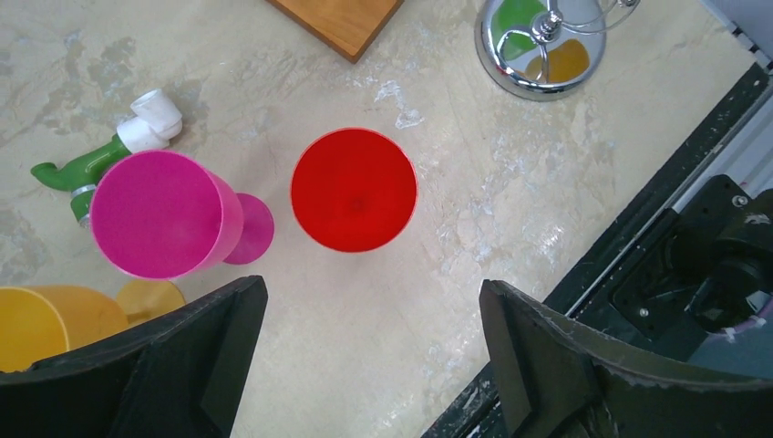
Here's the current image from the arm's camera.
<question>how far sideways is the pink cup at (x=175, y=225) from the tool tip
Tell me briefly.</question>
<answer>Roughly 6.7 inches to the left.</answer>
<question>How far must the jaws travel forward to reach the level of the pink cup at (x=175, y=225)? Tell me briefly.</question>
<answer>Around 5.2 inches to go.</answer>
